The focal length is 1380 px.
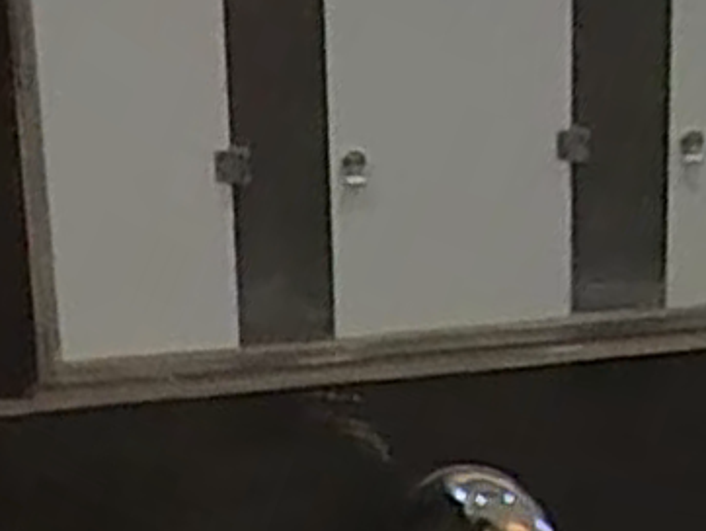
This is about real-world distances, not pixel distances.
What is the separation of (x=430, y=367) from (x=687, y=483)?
12.12 inches

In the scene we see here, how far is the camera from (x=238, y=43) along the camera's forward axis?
9.600 feet

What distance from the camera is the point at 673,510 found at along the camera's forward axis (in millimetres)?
1091

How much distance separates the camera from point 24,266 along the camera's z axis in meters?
0.76

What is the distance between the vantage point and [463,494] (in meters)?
0.69

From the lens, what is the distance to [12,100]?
0.72 meters

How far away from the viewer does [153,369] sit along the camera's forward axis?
802 millimetres

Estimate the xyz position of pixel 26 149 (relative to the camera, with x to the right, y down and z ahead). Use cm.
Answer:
(-17.6, -6.3, 74.1)

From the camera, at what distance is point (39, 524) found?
75.0cm

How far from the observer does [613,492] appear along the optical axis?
107.0 cm

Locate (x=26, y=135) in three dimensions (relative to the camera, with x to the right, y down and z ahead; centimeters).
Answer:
(-17.6, -7.0, 74.0)

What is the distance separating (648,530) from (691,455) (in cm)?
13.8

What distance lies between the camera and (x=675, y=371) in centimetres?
90.1

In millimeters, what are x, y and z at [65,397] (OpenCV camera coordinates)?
(-164, 75, 774)
